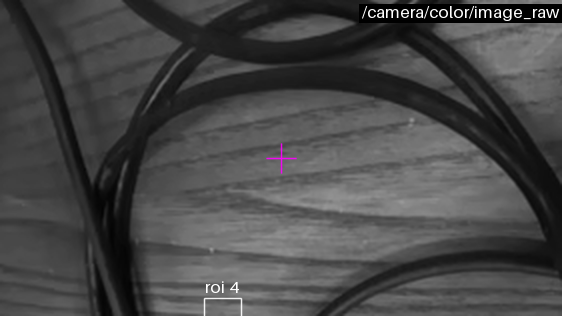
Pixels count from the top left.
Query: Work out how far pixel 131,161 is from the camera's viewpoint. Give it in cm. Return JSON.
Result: {"value_cm": 17.6}
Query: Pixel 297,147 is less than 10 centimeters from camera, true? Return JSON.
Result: {"value": false}
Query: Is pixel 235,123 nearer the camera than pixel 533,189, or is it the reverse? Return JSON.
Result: {"value": "pixel 533,189"}
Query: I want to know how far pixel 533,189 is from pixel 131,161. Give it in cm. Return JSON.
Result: {"value_cm": 10.3}
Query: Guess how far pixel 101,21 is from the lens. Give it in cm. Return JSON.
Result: {"value_cm": 18.0}
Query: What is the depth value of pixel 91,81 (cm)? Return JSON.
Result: {"value_cm": 18.3}
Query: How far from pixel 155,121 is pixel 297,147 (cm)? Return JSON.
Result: {"value_cm": 4.0}
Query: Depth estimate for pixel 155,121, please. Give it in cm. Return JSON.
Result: {"value_cm": 17.1}
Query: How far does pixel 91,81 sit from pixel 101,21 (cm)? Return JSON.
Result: {"value_cm": 1.6}
